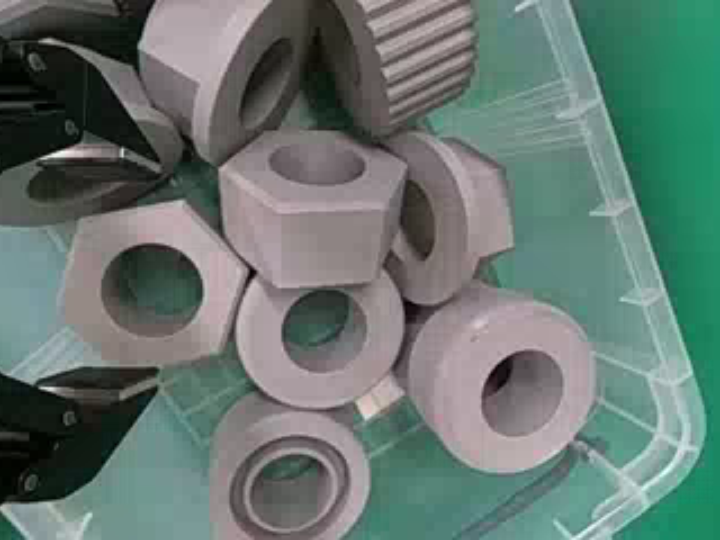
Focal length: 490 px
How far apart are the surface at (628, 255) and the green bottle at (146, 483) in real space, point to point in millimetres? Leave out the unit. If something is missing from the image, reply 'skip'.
skip
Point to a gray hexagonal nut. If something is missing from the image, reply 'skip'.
(88, 293)
